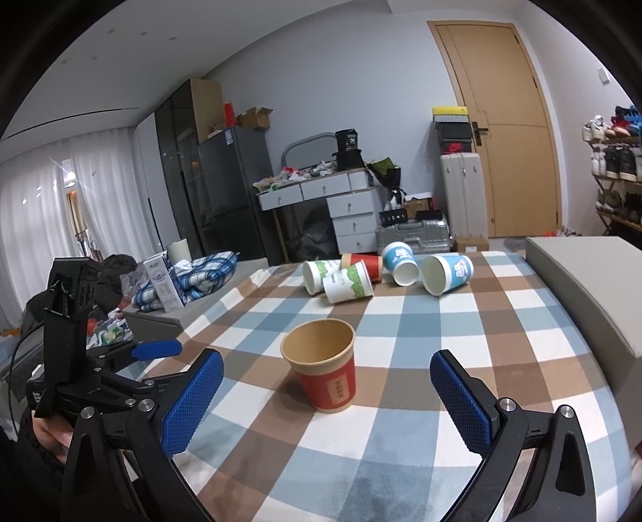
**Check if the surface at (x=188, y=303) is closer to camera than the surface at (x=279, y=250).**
yes

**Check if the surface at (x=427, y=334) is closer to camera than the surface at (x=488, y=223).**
yes

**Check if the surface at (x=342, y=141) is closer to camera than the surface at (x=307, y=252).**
yes

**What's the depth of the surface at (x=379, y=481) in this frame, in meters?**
0.15 metres

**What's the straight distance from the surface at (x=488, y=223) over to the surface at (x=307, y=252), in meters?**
1.62 metres

